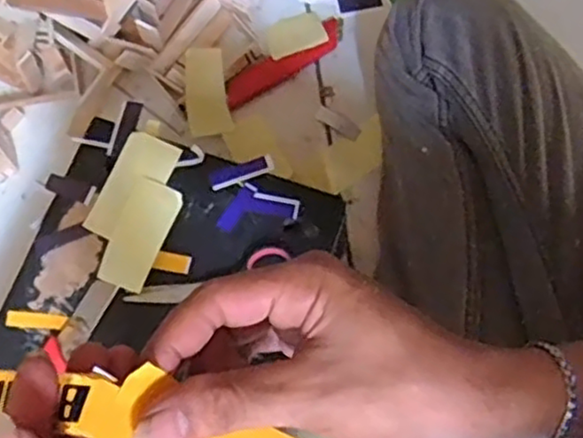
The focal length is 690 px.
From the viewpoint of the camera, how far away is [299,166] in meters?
0.641

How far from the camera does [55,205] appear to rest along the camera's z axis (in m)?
0.505

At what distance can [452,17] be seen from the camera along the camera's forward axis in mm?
521

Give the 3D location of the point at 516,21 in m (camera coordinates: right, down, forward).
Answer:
(0.178, -0.156, 0.526)

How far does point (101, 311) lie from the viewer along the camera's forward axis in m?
0.478

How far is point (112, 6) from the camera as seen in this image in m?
0.610

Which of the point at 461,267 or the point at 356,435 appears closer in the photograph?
the point at 356,435

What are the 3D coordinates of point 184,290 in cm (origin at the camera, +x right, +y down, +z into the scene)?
(-7.4, 4.8, 48.5)

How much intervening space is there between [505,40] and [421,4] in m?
0.073

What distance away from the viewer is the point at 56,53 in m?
0.648

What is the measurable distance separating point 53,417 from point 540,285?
386 millimetres

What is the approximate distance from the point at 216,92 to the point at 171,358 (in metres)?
0.412

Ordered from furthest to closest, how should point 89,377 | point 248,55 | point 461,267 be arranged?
point 248,55
point 461,267
point 89,377

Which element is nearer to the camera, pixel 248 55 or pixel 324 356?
pixel 324 356

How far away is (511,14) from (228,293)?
37.3 cm

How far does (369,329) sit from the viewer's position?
0.267 m

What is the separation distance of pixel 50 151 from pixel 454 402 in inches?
19.64

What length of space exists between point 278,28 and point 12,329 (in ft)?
1.174

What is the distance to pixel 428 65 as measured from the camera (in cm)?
52.8

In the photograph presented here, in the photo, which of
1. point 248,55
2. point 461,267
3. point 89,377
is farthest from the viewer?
point 248,55

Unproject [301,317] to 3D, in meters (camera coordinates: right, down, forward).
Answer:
(0.004, 0.039, 0.277)

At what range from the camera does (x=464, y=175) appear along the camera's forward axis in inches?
20.76
